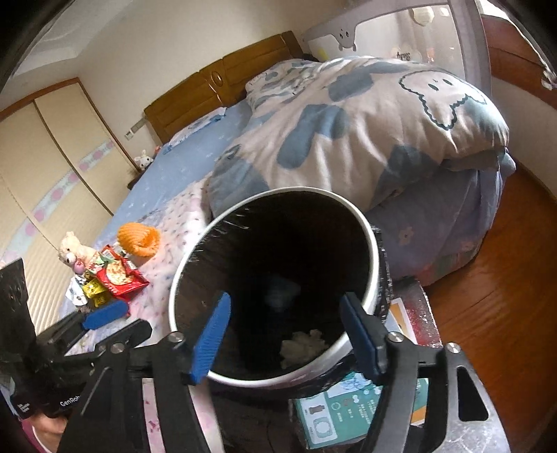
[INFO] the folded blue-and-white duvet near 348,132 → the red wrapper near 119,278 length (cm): 37.9
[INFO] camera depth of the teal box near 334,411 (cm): 24.6
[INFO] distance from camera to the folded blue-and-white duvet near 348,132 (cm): 24.6
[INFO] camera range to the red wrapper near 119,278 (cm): 24.2
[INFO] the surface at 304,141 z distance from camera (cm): 27.3
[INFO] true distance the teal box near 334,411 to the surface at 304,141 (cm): 40.5
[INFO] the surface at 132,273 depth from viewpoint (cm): 25.5
